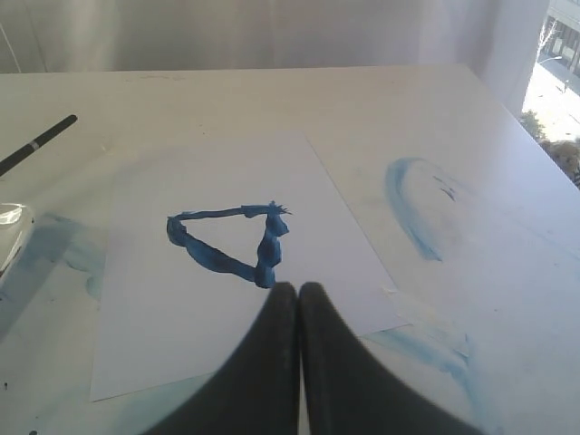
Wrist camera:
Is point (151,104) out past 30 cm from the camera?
Yes.
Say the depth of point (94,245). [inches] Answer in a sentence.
In this image, the depth of point (94,245) is roughly 14.6 in.
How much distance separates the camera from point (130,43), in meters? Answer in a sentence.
Point (130,43) sits 0.740 m from the camera.
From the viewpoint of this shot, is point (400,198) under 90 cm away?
Yes.
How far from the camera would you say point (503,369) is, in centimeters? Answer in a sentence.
The distance between the lens and point (503,369) is 27.6 cm.
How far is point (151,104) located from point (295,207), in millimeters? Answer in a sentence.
Going straight from point (151,104) to point (295,207) covers 296 mm.
